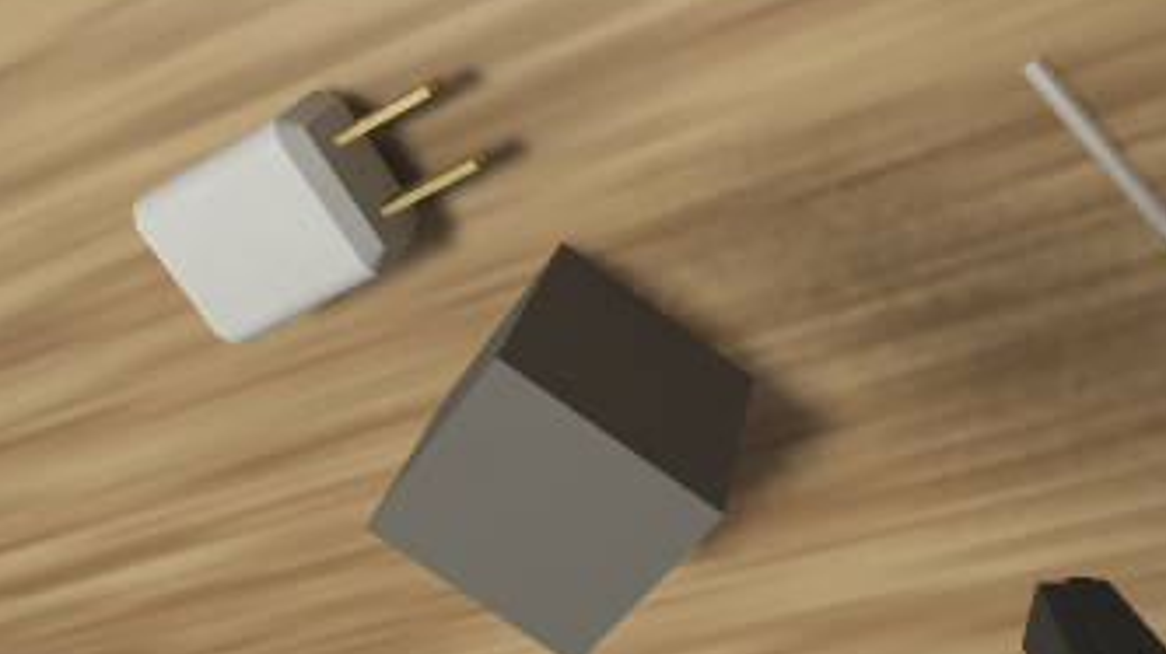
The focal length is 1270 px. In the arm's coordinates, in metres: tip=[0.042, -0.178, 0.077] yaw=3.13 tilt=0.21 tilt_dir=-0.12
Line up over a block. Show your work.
Block: at (572, 459)
Spot straight below the gripper: (694, 90)
Error right in the image: about -0.010 m
Error up in the image: about -0.043 m
Image right, in the arm's axes = (cos(yaw), sin(yaw)) = (cos(3.13), sin(3.13)) = (-1.000, 0.012)
Image up, in the arm's axes = (-sin(yaw), cos(yaw)) = (-0.012, -1.000)
Move = error right * image right + error up * image up = -0.010 * (-1.000, 0.012) + (-0.043) * (-0.012, -1.000) = (0.011, 0.043) m
Target = tip + move = (0.042, -0.178) + (0.011, 0.043) = (0.053, -0.135) m
Distance to move = sqrt(0.011^2 + 0.043^2) = 0.044 m
Lined up to begin with (within 0.02 m)? 0.044 >= 0.02, so no
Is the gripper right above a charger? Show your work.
Charger: at (288, 215)
Spot straight below the gripper: (694, 90)
Error right in the image: about -0.058 m
Error up in the image: about -0.018 m
Image right, in the arm's axes = (cos(yaw), sin(yaw)) = (cos(3.13), sin(3.13)) = (-1.000, 0.012)
Image up, in the arm's axes = (-sin(yaw), cos(yaw)) = (-0.012, -1.000)
Move = error right * image right + error up * image up = -0.058 * (-1.000, 0.012) + (-0.018) * (-0.012, -1.000) = (0.058, 0.017) m
Target = tip + move = (0.042, -0.178) + (0.058, 0.017) = (0.100, -0.161) m
Distance to move = sqrt(0.058^2 + 0.017^2) = 0.060 m
Lined up (within 0.02 m)? 0.060 >= 0.02, so no
